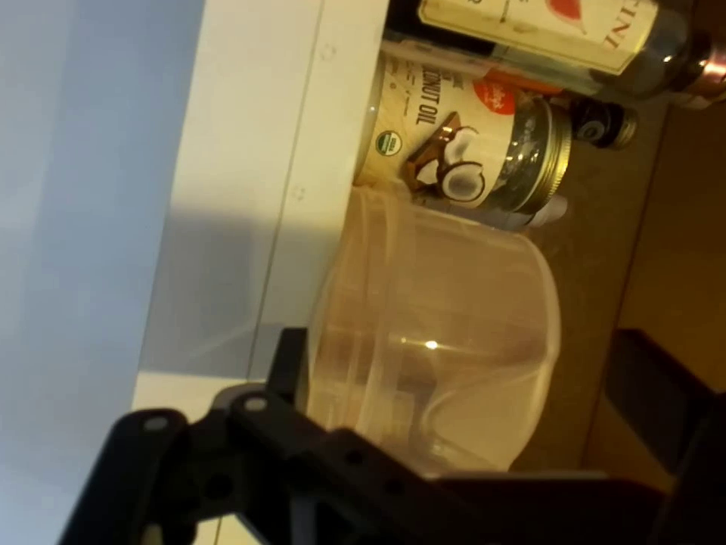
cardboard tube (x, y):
cardboard tube not visible
